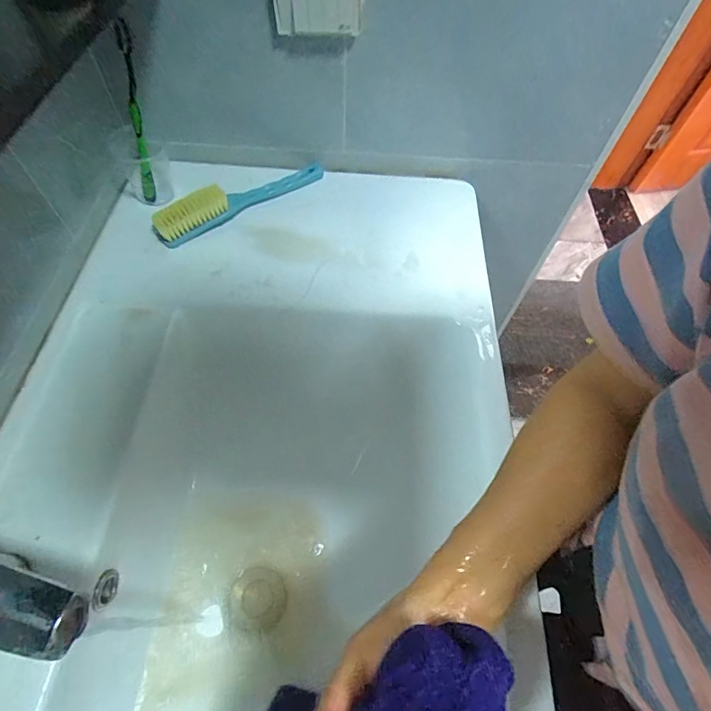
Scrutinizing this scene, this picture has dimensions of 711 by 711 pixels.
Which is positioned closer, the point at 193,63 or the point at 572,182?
the point at 193,63

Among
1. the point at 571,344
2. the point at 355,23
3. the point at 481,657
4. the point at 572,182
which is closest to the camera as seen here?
the point at 481,657

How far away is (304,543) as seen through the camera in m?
0.475

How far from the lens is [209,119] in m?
0.529

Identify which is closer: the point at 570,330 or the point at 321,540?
the point at 321,540

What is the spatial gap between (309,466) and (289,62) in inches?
17.84

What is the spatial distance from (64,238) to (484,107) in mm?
521

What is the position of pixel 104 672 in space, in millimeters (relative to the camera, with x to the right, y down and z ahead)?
(-236, 298, 391)

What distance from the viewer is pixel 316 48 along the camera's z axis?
17.29 inches

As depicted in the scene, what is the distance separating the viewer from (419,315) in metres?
0.479

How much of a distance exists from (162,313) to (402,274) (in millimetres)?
278

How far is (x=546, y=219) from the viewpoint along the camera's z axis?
2.076 ft

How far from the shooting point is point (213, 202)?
50.2cm

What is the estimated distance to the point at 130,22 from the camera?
39.4 cm

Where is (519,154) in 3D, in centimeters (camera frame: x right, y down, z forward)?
(22.6, -27.6, 57.2)

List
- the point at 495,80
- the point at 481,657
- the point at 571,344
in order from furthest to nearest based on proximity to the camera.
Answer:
the point at 571,344 → the point at 495,80 → the point at 481,657

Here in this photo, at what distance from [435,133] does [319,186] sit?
0.169m

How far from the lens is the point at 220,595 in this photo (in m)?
0.450

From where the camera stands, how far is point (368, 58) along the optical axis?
18.41 inches

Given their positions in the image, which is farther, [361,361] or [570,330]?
[570,330]

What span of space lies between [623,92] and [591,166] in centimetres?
9.3

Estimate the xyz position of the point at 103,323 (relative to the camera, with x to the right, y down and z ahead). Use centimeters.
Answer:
(-26.8, -3.4, 44.4)

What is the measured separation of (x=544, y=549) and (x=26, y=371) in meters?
0.479
